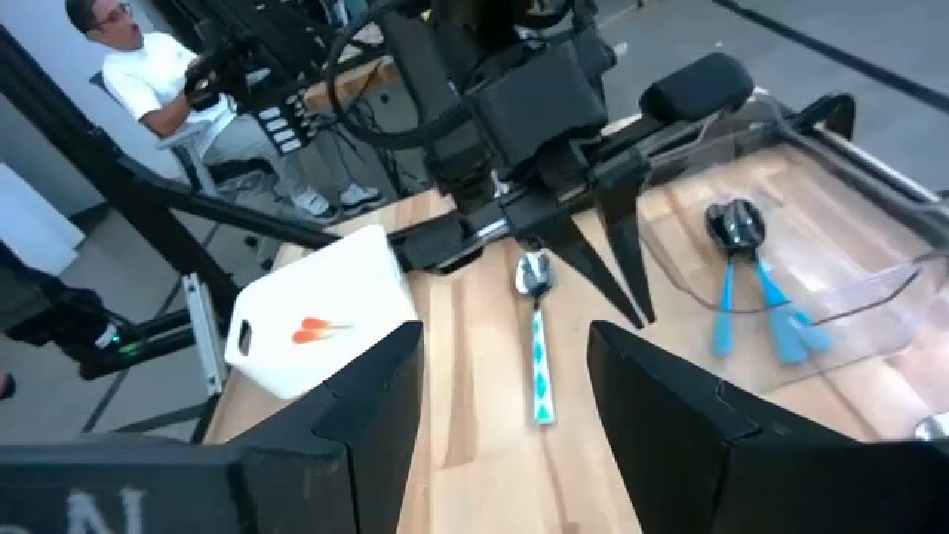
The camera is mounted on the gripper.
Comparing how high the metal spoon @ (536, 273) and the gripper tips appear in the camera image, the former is higher.
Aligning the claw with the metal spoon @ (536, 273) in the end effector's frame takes 6 centimeters to the right and 14 centimeters down.
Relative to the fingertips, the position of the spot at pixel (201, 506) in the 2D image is lower.
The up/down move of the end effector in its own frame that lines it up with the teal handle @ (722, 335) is 14 centimeters down.
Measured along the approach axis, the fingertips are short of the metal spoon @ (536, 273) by 38 centimeters.
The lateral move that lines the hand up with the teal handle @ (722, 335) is 20 centimeters to the right.
